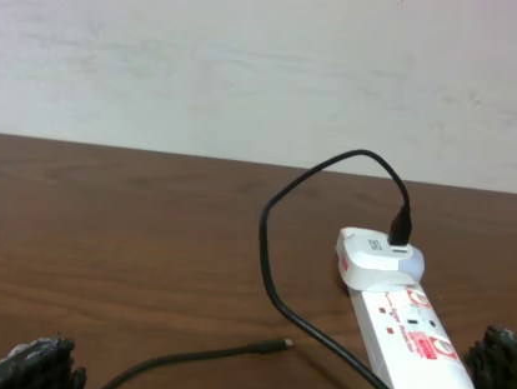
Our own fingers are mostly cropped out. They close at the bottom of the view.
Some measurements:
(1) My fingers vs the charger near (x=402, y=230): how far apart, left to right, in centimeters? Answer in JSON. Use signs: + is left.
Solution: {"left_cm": -12.0}
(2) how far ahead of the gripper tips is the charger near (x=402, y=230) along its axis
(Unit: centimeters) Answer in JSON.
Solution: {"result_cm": 24.8}
